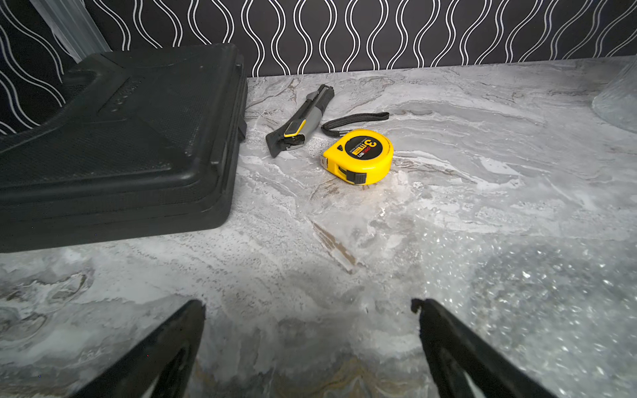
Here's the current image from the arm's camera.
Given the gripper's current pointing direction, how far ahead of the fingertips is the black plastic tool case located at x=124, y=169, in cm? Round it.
Something like 8 centimeters.
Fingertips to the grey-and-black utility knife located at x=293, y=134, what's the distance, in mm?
180 millimeters away.
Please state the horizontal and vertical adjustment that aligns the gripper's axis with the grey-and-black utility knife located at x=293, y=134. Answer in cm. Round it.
To line the gripper up with the grey-and-black utility knife located at x=293, y=134 in its own frame, it should move 2 centimeters left and 3 centimeters up.
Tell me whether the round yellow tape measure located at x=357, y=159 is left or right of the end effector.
Right, no doubt.
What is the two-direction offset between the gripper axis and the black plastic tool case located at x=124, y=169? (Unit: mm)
In the tool frame, pointing the fingers straight at the black plastic tool case located at x=124, y=169 calls for a shift of 132 millimeters left and 30 millimeters up.
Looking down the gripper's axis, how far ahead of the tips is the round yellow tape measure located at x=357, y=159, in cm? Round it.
The round yellow tape measure located at x=357, y=159 is 13 centimeters ahead.
